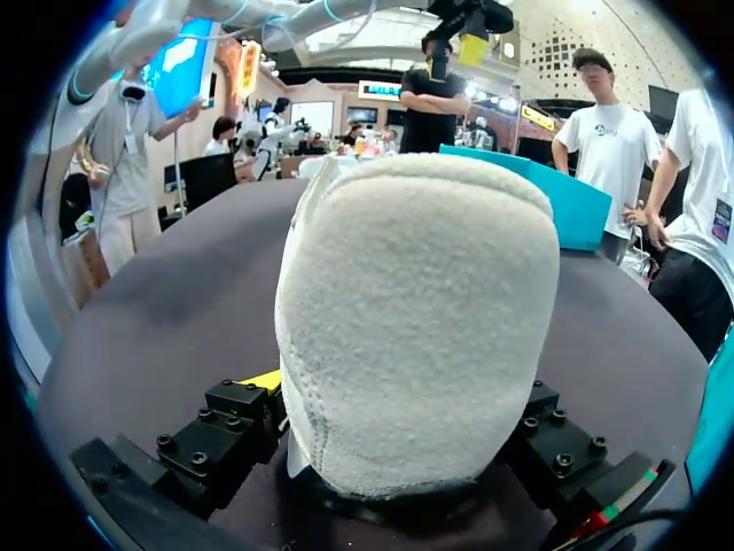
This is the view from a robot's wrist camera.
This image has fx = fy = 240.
I want to know how far pixel (x=218, y=123) is from the camera. Report lengths in millimeters. Depth: 1673 mm.
What is the depth value of pixel (x=561, y=365)? Report lengths in millimeters. Estimated at 144 mm.
Pixel (x=237, y=158) is how far from the camera? Report lengths in millimeters. Somewhere near 2974 mm.
Tell me the distance between pixel (x=367, y=121) and pixel (x=545, y=380). Report lengths in millimeters. It's about 6634 mm.
